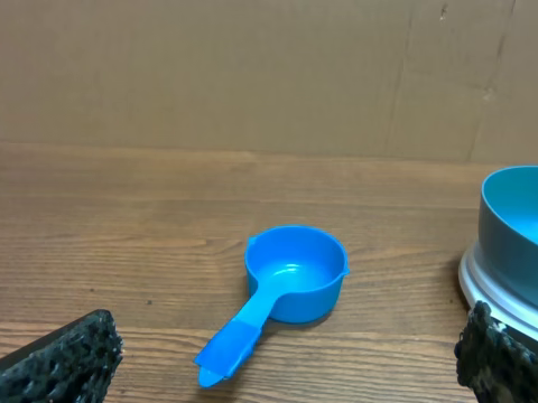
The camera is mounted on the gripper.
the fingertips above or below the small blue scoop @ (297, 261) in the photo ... Below.
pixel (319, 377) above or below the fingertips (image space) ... Below.
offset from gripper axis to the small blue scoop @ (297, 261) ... Right 0.1 cm, down 13.4 cm.
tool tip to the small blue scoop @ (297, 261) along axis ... 22.0 cm.
